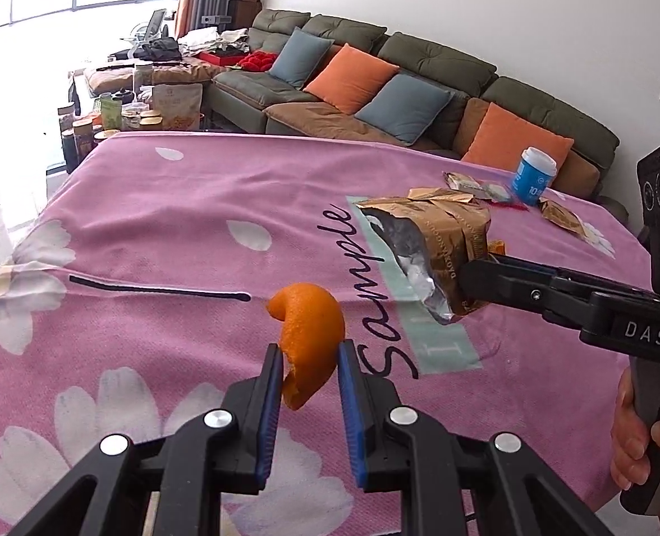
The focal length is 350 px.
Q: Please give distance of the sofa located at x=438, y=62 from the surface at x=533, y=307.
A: 72.5 inches.
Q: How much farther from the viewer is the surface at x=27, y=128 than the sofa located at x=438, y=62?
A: 13.6 inches.
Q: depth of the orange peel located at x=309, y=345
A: 4.6 inches.
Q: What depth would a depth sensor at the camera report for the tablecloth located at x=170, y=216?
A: 9.4 inches.
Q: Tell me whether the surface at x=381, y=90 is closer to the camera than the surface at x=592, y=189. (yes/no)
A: No.
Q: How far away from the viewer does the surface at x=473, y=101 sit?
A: 55.8 inches.
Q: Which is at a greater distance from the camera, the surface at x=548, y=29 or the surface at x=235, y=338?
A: The surface at x=548, y=29.
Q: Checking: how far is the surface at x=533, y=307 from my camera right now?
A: 5.3 inches.
